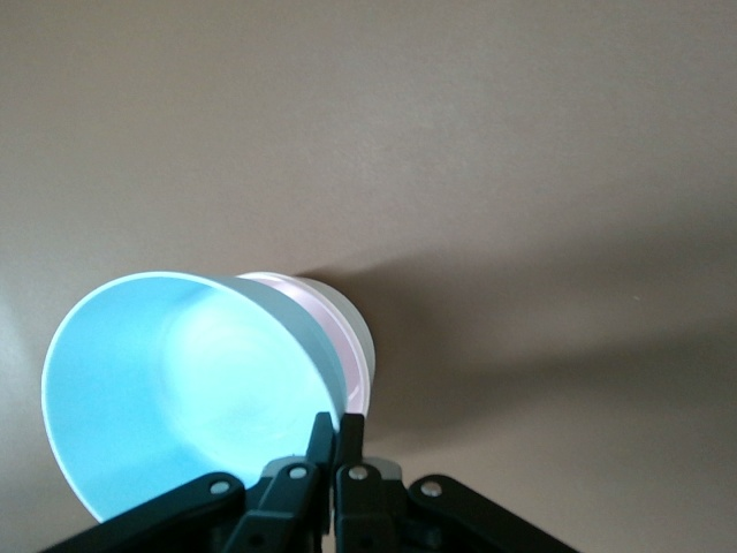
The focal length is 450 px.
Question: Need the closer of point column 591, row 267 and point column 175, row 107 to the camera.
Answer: point column 591, row 267

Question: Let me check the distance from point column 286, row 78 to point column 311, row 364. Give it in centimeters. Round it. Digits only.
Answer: 20

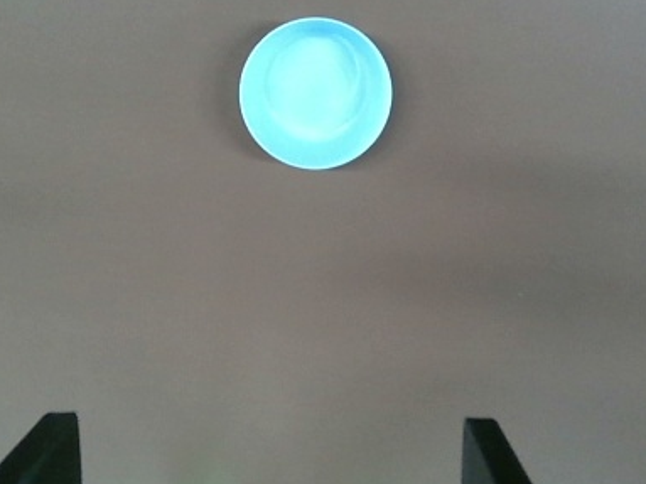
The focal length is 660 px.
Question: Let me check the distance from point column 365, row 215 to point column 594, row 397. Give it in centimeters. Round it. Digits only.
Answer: 31

